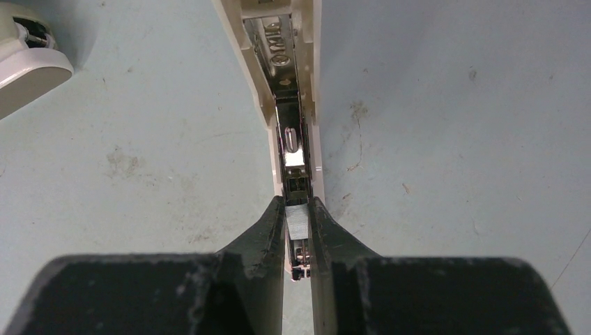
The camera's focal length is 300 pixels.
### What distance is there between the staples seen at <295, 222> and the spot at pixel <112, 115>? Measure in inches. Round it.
5

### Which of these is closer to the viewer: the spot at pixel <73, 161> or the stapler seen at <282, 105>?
stapler seen at <282, 105>

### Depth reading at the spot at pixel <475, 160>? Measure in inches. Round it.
7

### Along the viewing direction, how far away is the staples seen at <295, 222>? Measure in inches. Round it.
6

